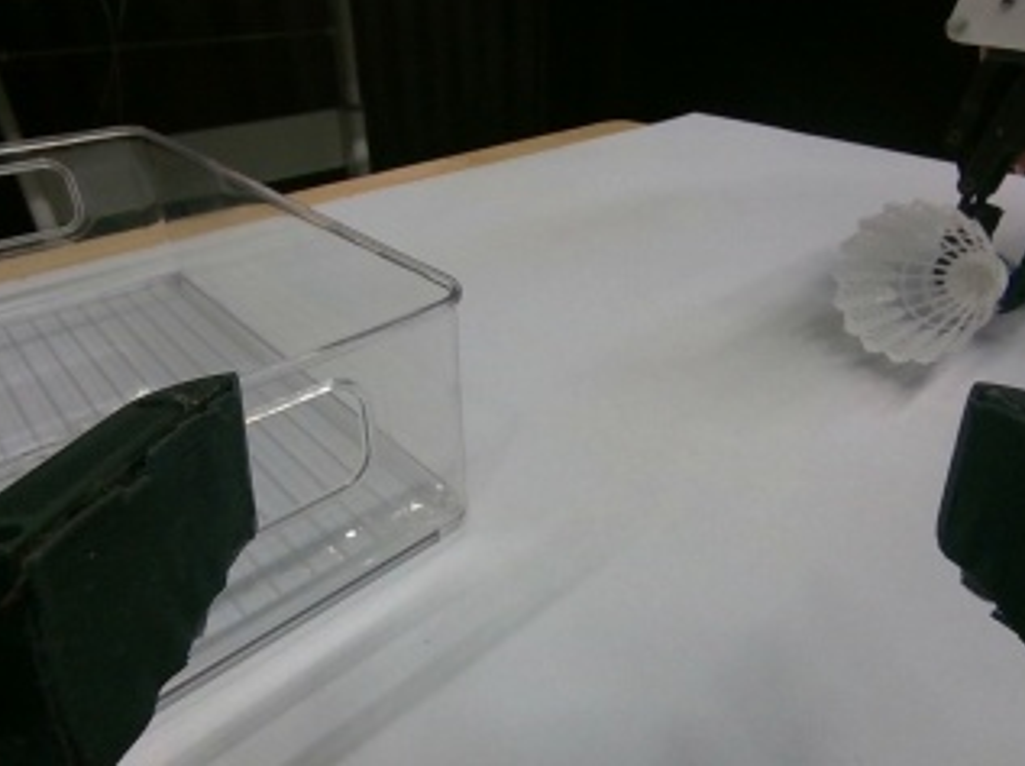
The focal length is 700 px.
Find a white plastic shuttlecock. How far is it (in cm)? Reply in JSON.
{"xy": [923, 273], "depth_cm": 28.6}
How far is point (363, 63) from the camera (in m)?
1.92
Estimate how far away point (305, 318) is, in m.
0.26
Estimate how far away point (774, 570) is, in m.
0.20
